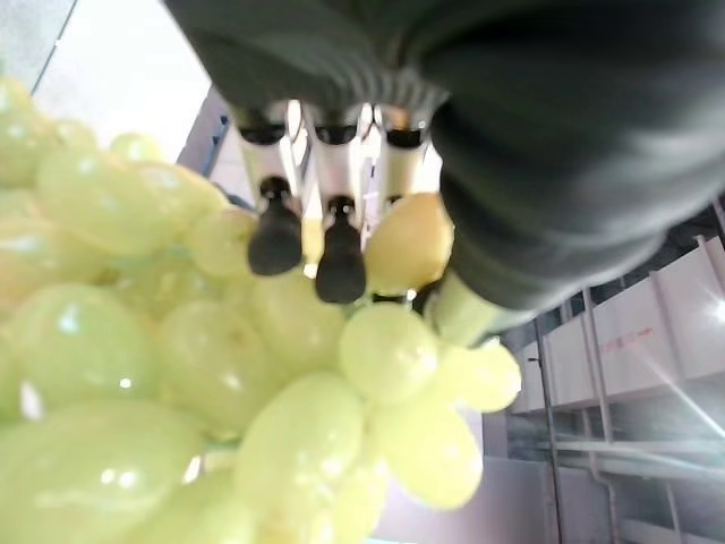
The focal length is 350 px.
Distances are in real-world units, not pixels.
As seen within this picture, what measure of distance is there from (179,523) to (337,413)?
0.042 meters

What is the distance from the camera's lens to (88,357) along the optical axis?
8.7cm

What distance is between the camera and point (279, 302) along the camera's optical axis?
101 mm

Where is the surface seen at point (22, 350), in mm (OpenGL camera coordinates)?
(-79, -13, -82)

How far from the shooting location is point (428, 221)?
11.4 cm

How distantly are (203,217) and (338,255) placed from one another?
0.046 m

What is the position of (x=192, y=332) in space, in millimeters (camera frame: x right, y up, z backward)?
(-47, -10, -96)

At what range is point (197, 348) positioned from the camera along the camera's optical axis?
94 mm

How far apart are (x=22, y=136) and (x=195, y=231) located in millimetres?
72

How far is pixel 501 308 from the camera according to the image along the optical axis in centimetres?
8.0

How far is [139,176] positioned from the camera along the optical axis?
11.2cm

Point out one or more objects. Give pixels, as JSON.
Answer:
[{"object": "grapes", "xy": [170, 373]}]

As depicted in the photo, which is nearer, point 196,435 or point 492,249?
point 492,249

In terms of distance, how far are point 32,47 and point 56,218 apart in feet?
3.830

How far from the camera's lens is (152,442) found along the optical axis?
0.083 metres

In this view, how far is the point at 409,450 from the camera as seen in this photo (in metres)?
0.098

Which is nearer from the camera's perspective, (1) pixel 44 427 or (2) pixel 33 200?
(1) pixel 44 427
